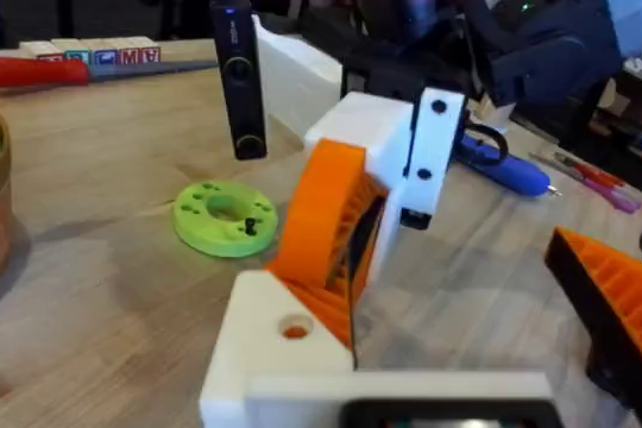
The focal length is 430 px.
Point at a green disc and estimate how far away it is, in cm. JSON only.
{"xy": [226, 214], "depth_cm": 40.3}
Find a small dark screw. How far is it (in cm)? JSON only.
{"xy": [440, 106], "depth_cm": 20.5}
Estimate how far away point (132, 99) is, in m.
0.512
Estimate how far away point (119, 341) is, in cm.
28.0
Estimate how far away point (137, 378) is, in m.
0.266
